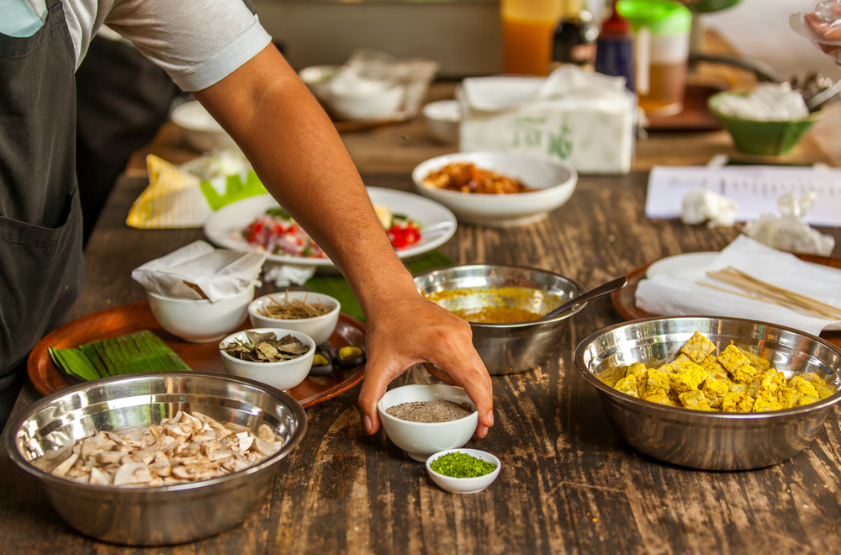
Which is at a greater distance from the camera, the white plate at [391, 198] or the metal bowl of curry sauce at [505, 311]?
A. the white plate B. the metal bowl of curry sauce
A
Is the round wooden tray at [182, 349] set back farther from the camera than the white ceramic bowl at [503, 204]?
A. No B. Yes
A
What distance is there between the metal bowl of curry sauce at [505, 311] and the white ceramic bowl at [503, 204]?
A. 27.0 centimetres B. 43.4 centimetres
A
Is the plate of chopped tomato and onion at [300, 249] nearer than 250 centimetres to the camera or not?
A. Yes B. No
A
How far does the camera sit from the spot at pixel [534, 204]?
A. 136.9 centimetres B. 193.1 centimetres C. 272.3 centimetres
A
